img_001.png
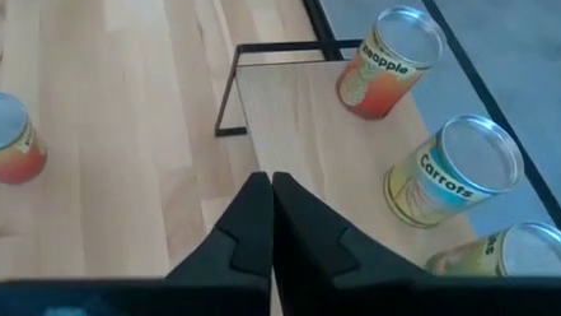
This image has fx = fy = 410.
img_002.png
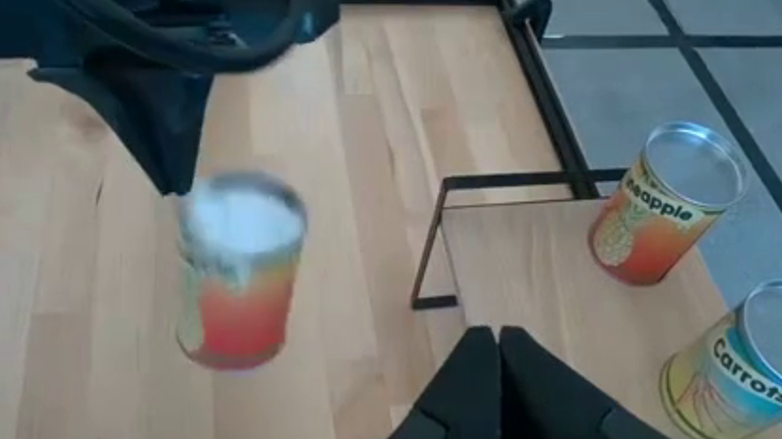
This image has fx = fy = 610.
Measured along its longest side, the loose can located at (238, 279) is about 0.111 m.
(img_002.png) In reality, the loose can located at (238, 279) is 0.056 m wide.
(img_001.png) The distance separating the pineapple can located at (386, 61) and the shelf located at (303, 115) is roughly 0.098 m.
